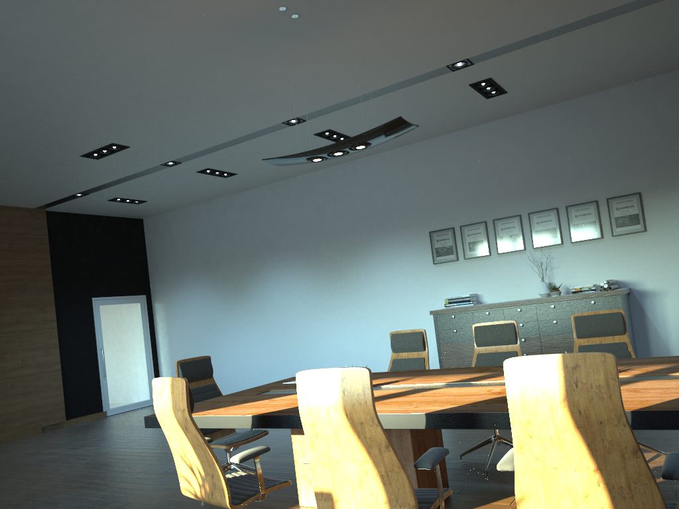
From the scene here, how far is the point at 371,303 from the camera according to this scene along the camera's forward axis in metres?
9.14

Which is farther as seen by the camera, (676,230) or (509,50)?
(676,230)

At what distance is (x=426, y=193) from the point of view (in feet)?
28.3

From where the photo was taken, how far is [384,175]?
8.98 metres

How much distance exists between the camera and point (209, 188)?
9.99 meters

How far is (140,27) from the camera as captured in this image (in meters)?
4.50

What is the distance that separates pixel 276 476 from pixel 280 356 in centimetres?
500

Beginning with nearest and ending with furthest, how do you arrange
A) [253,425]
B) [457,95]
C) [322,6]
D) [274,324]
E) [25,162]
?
1. [253,425]
2. [322,6]
3. [457,95]
4. [25,162]
5. [274,324]

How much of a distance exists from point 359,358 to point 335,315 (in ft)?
2.62

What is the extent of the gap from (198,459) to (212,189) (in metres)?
7.45

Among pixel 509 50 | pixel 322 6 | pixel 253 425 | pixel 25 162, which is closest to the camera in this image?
pixel 253 425

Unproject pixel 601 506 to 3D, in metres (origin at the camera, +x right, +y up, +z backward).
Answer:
(0.97, -0.83, -2.17)

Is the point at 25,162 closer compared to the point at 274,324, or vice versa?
the point at 25,162

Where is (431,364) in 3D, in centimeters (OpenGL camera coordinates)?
(135, -121, -864)

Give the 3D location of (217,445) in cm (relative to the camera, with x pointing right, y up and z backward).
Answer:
(-97, -131, -469)

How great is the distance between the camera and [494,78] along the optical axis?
255 inches

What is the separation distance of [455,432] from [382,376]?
1.64 meters

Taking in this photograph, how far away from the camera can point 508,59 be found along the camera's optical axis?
19.7ft

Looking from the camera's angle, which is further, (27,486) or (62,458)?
(62,458)

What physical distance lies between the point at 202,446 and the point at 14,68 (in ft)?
12.3

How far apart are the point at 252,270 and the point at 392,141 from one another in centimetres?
352

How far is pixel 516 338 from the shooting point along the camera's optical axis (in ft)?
16.3

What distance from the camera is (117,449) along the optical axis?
7.32m
